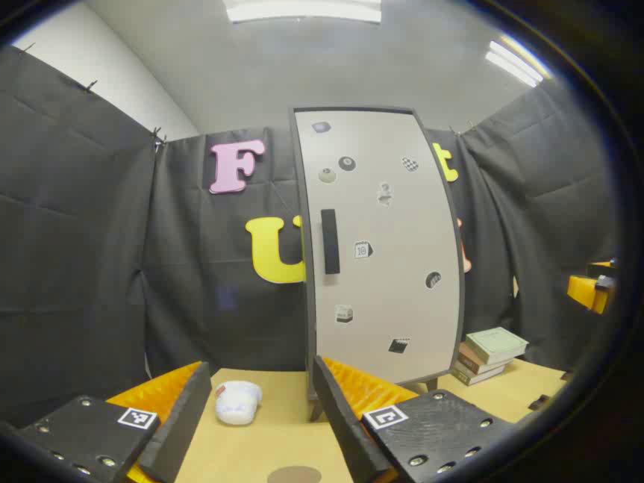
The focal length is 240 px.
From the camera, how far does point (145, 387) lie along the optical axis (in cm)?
7.9

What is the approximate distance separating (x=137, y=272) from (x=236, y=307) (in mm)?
515

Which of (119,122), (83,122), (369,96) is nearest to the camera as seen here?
(83,122)

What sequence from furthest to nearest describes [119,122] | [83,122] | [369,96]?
1. [369,96]
2. [119,122]
3. [83,122]

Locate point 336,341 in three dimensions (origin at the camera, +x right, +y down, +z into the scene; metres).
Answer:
(0.040, 0.236, 0.464)

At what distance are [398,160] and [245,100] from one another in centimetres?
238.6

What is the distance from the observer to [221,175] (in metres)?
1.084

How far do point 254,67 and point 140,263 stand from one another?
2.188m

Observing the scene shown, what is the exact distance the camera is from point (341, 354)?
45.8 cm

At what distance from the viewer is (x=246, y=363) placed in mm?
929

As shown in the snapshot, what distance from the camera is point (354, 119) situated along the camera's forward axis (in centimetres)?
59.0

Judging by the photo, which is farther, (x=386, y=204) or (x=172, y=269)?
(x=172, y=269)

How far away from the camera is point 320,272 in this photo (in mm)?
494

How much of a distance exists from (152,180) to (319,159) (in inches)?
40.70

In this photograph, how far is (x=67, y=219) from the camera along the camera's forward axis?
0.479m

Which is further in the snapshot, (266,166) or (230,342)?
(266,166)

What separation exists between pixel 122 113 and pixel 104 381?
4.909ft

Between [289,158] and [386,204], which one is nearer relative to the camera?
[386,204]

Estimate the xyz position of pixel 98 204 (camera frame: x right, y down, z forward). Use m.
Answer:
(-0.899, -0.182, 0.650)

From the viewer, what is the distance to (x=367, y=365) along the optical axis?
45.6 centimetres

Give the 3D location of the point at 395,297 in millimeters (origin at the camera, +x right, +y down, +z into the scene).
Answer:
(161, 132, 484)

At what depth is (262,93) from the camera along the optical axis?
2.034 metres

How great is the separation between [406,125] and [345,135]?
193 mm
